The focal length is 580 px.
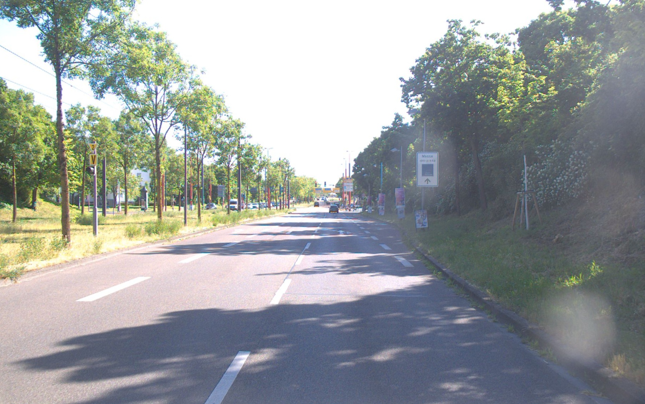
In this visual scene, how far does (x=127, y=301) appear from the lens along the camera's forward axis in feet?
29.3

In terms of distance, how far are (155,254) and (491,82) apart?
53.7 ft

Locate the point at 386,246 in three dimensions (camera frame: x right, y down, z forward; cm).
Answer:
(244, 160, 2190)

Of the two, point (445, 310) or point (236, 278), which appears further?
point (236, 278)

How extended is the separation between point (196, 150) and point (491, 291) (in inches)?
1078

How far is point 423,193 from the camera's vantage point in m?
60.8

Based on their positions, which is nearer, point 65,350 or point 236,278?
point 65,350

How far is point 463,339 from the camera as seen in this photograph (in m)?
6.66

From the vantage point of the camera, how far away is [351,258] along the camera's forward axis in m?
16.7

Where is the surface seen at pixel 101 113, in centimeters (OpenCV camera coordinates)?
(-1723, -657, 4521)

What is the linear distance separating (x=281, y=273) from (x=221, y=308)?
14.3ft

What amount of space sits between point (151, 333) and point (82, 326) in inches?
42.6

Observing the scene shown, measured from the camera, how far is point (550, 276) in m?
10.2

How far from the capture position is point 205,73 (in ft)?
84.9

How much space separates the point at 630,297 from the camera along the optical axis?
7.75 m

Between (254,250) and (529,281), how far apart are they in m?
11.1

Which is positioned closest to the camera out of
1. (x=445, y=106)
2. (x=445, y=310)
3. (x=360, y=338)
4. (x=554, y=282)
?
(x=360, y=338)

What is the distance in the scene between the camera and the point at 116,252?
54.7 feet

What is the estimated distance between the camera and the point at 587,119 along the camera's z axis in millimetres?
16042

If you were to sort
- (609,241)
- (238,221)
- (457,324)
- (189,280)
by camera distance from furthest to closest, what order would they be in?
1. (238,221)
2. (609,241)
3. (189,280)
4. (457,324)

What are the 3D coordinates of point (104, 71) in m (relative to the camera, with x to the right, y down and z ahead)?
(-6.36, -3.64, 16.93)

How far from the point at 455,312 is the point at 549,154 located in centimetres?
1329

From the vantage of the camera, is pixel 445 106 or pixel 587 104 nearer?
pixel 587 104
